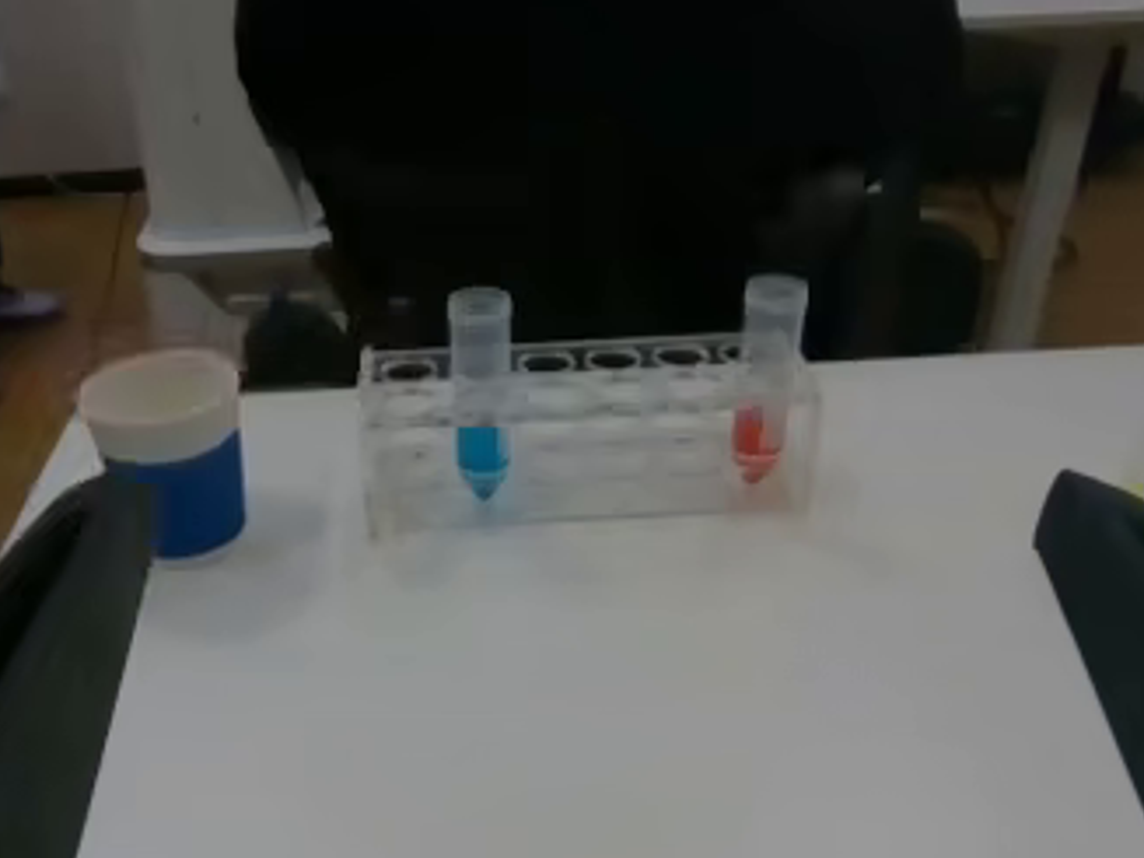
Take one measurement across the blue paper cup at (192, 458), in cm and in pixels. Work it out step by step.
Real size ~ 10.6 cm
Edge pixels: (140, 354), (234, 542)
Size in pixels = sqrt((234 - 140)**2 + (542 - 354)**2) = 210 px
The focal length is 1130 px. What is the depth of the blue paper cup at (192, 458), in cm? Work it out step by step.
Depth = focal length * real size / size in pixels = 1130 * 10.6 / 210 = 57.0 cm
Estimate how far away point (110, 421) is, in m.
0.52
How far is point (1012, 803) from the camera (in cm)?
44.2
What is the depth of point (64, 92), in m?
3.17
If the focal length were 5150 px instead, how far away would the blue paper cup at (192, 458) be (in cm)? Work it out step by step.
Depth = focal length * real size / size in pixels = 5150 * 10.6 / 210 = 260.0 cm
